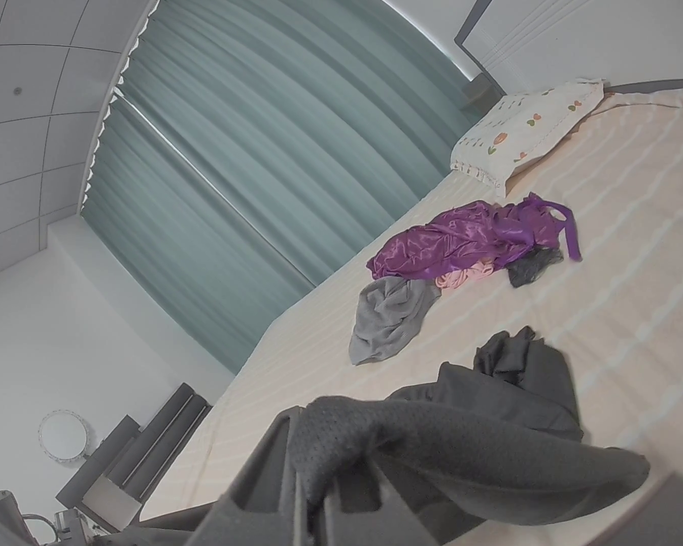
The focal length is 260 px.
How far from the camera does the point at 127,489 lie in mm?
1293

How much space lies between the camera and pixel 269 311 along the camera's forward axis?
2213mm

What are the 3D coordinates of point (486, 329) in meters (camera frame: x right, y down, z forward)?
(0.226, 0.085, 0.381)

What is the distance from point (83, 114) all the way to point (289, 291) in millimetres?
2480

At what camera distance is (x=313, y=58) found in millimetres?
1325

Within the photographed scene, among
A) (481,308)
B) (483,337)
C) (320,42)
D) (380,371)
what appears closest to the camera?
(483,337)

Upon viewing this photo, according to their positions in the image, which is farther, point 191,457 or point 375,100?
point 375,100

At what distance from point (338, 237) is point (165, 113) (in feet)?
5.530

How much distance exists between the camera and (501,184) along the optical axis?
24.80 inches

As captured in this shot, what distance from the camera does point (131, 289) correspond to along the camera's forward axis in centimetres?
232.7

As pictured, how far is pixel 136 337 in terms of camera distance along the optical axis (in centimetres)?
215.3

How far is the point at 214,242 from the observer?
2004mm

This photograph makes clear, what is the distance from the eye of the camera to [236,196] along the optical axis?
5.885ft

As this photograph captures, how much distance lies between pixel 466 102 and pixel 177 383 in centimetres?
338.2

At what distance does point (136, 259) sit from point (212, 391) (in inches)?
65.95

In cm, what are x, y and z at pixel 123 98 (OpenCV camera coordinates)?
(-184.3, -156.3, 153.7)

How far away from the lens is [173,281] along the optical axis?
2290mm

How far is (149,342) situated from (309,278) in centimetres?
186.2

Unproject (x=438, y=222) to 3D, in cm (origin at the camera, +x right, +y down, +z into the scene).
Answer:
(21.6, -11.0, 56.8)

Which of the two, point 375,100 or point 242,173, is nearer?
point 375,100

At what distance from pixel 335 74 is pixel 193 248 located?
1765mm

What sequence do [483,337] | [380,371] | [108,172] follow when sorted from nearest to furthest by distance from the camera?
[483,337], [380,371], [108,172]

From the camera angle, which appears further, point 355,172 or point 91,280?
point 91,280
